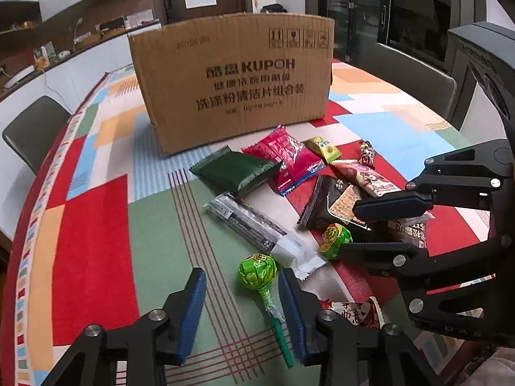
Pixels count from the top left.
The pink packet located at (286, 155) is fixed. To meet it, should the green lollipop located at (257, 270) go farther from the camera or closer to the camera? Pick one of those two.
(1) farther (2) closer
1
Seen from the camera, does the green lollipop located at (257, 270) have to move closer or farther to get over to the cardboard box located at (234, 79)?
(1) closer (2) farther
2
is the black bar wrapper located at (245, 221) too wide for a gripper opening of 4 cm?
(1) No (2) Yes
1
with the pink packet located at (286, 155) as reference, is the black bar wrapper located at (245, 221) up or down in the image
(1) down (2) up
1
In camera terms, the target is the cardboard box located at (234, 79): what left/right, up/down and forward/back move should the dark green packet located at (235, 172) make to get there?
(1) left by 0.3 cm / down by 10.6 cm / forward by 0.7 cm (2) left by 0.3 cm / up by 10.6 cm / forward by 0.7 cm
2
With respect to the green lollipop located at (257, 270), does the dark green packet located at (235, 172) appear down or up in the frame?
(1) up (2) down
1
